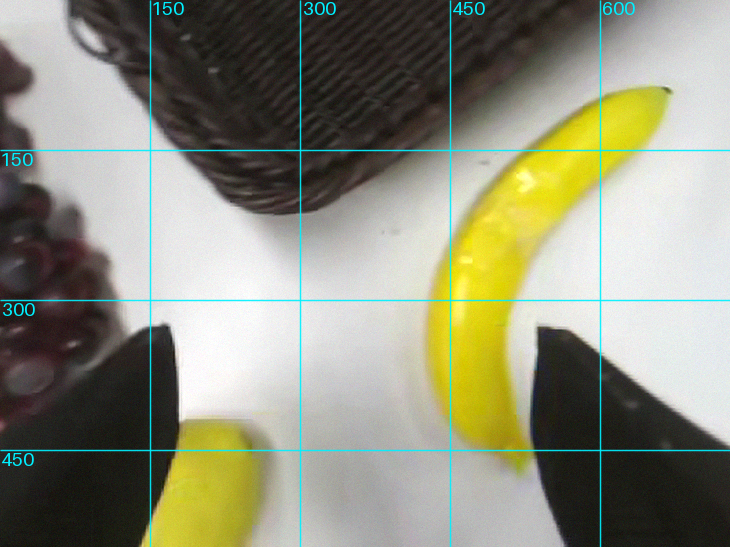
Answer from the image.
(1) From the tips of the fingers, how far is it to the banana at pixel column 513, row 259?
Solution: About 0.20 m from the banana at pixel column 513, row 259.
